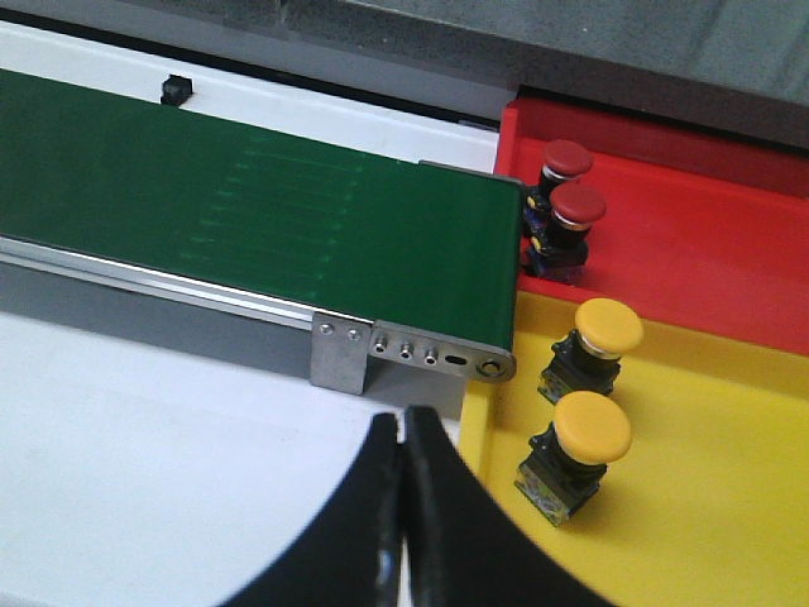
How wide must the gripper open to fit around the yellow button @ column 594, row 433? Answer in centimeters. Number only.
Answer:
3.6
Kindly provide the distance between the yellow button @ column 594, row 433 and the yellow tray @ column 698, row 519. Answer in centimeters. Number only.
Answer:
11.4
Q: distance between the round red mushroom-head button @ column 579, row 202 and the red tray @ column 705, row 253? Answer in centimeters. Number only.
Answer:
16.7
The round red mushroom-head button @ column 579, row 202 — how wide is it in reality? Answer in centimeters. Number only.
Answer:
3.7
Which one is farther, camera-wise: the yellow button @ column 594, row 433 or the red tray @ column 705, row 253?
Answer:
red tray
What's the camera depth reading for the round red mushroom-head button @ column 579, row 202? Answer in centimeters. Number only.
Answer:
41.6
